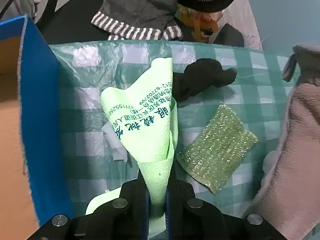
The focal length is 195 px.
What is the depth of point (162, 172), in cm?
9.0
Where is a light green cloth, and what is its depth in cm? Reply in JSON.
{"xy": [148, 119], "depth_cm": 11.3}
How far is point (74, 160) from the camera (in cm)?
22.2
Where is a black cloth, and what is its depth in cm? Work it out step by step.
Location: (202, 80)
Edges: (196, 60), (206, 89)
Size in the image = √((206 − 196)² + (89 − 60)²) = 31 px
True size ≈ 3.9 cm
Distance = focal length × true size ÷ size in the image = 195 × 3.9 ÷ 31 = 24.5 cm
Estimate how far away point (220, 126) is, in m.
0.246
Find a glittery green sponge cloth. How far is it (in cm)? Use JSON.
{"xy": [214, 146], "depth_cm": 24.0}
